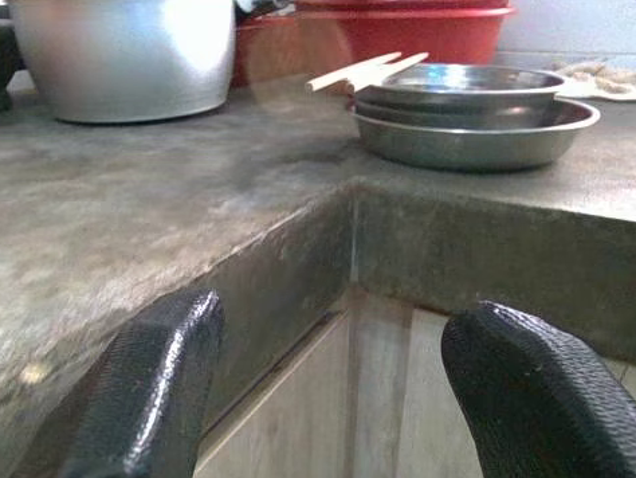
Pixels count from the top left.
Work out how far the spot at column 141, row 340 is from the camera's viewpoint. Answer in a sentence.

Judging by eye, the spot at column 141, row 340 is 7.3 cm from the camera.

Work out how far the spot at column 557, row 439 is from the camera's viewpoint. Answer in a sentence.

Judging by eye, the spot at column 557, row 439 is 6.6 cm from the camera.

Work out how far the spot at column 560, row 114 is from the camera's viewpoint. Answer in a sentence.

Judging by eye, the spot at column 560, row 114 is 37.9 cm from the camera.

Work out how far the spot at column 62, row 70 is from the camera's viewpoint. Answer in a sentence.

Judging by eye, the spot at column 62, row 70 is 46.9 cm from the camera.

